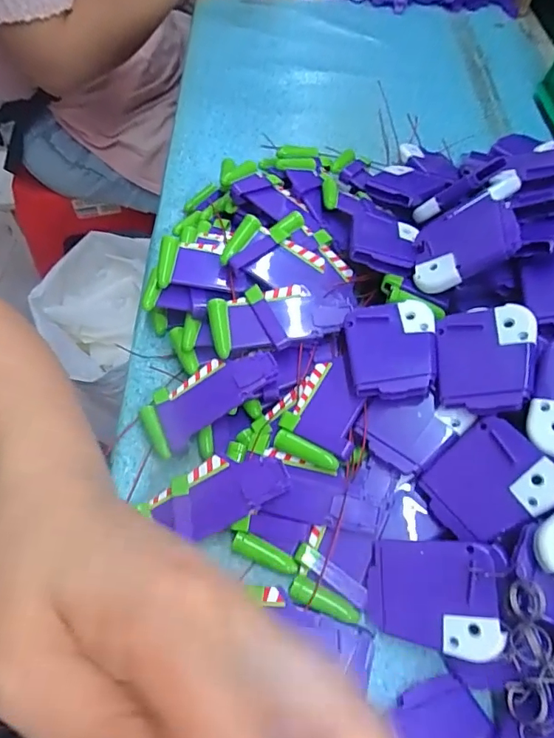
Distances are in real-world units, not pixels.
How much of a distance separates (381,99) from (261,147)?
0.443 ft

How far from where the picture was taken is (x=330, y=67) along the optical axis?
549 millimetres

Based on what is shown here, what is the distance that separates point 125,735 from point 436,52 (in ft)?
2.27

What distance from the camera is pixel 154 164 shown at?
731mm

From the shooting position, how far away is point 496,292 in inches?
12.05

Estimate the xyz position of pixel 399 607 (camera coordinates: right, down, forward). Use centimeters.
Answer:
(6.2, 12.0, 24.1)

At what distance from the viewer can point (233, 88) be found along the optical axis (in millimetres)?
513

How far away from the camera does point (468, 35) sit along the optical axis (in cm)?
58.6

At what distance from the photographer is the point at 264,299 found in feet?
1.02

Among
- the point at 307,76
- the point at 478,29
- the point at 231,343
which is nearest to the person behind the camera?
the point at 231,343

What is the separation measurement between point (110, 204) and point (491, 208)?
72.7cm

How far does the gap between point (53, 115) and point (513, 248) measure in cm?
71.5

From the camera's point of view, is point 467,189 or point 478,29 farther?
point 478,29

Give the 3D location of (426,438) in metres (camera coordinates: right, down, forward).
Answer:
(0.083, 0.038, 0.268)

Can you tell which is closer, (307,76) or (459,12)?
(307,76)

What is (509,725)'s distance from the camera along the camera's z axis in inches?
8.38

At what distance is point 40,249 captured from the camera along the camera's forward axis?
92.7 cm

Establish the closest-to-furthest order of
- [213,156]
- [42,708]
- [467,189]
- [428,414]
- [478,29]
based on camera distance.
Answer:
[42,708] < [428,414] < [467,189] < [213,156] < [478,29]

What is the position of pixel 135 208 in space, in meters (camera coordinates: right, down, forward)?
(-0.240, -0.272, 0.830)

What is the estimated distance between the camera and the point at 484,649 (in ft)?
0.73

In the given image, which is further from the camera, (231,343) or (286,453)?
(231,343)

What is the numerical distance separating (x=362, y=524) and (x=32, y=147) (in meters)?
0.80
